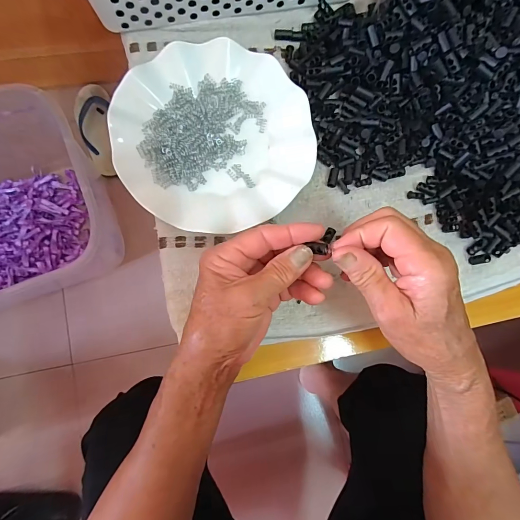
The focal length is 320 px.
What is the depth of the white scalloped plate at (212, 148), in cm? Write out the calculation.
Endpoints: (108, 135), (315, 135)
True span ≈ 19.8 cm
Span in the image = 315 − 108 = 207 px
Distance = focal length × true span ÷ span in the image = 320 × 19.8 ÷ 207 = 30.6 cm
